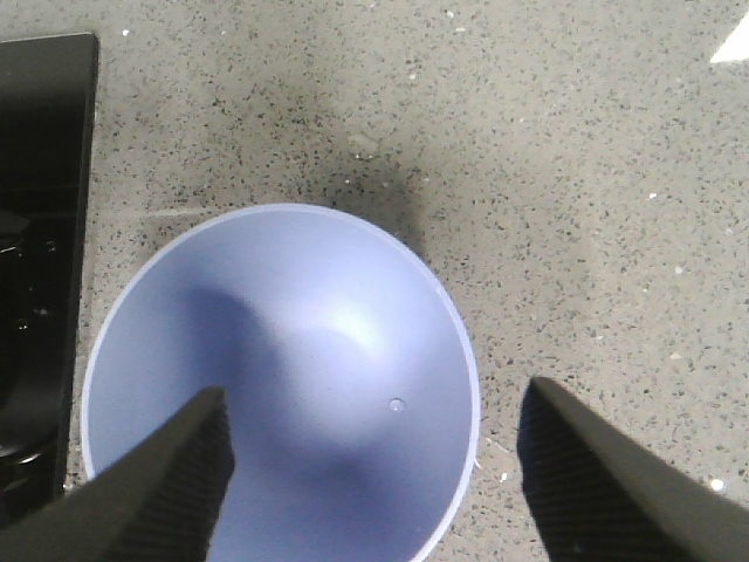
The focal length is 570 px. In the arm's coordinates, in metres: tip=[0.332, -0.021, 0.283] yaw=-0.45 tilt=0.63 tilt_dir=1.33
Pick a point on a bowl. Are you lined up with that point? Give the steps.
Bowl: pixel (297, 307)
Spot straight below the gripper: (426, 419)
Error right in the image ≈ -0.061 m
Error up in the image ≈ 0.054 m
Image right, in the arm's axes = (cos(yaw), sin(yaw)) = (cos(-0.45), sin(-0.45)) = (0.900, -0.435)
Image up, in the arm's axes = (-sin(yaw), cos(yaw)) = (0.435, 0.900)
Move = error right * image right + error up * image up = -0.061 * (0.900, -0.435) + 0.054 * (0.435, 0.900) = (-0.031, 0.075) m
Goal = tip + move = (0.332, -0.021) + (-0.031, 0.075) = (0.301, 0.054) m
Distance to move = sqrt((-0.031)^2 + 0.075^2) = 0.081 m
Lined up (within 0.02 m)? 0.081 >= 0.02, so no
